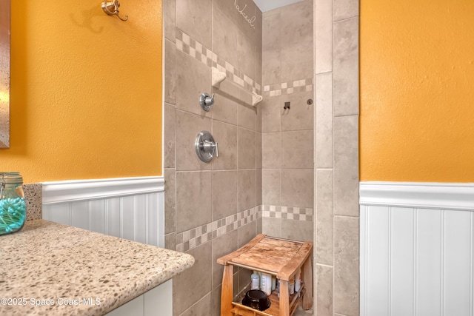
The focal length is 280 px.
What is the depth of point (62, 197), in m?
0.884
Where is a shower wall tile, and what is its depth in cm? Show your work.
Location: (346, 67)
Opposite edges: (345, 115), (346, 19)
Size in the image = sqrt((346 - 345)^2 + (115 - 19)^2) = 96 px
Real size ≈ 34.5 cm
Depth = focal length * real size / size in the image = 280 * 34.5 / 96 = 100.6 cm
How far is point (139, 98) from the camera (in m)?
1.118
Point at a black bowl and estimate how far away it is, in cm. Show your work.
Location: (256, 300)
Opposite edges: (245, 296), (270, 304)
Size in the image = sqrt((270 - 245)^2 + (304 - 296)^2) = 26 px
Real size ≈ 13.7 cm
Depth = focal length * real size / size in the image = 280 * 13.7 / 26 = 147.5 cm
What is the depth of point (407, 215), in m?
0.955
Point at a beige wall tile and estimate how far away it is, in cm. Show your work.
Location: (346, 166)
Opposite edges: (346, 116), (346, 214)
Size in the image = 214 - 116 = 98 px
Real size ≈ 35.6 cm
Depth = focal length * real size / size in the image = 280 * 35.6 / 98 = 101.7 cm
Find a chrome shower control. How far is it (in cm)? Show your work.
Location: (206, 146)
Opposite edges: (201, 131), (209, 160)
Size in the image = sqrt((209 - 201)^2 + (160 - 131)^2) = 30 px
Real size ≈ 15.8 cm
Depth = focal length * real size / size in the image = 280 * 15.8 / 30 = 147.5 cm
